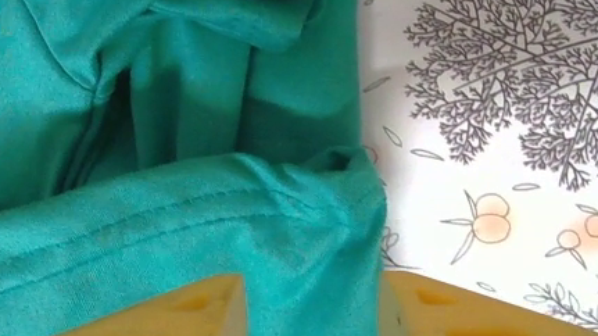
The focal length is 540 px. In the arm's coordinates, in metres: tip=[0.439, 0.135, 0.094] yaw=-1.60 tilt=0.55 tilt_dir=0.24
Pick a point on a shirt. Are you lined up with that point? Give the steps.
Shirt: pixel (315, 192)
Going straight down, the gripper lands at: (340, 241)
Error right in the picture ~ -0.005 m
Error up in the picture ~ 0.014 m
Picture right, in the arm's axes = (cos(yaw), sin(yaw)) = (cos(-1.60), sin(-1.60)) = (-0.029, -1.000)
Picture up, in the arm's axes = (-sin(yaw), cos(yaw)) = (1.000, -0.029)
Move = error right * picture right + error up * picture up = -0.005 * (-0.029, -1.000) + 0.014 * (1.000, -0.029) = (0.014, 0.005) m
New position = tip + move = (0.439, 0.135) + (0.014, 0.005) = (0.453, 0.140) m
Distance to move = sqrt(0.014**2 + 0.005**2) = 0.015 m
Lined up (within 0.02 m)? 0.015 < 0.02, so yes
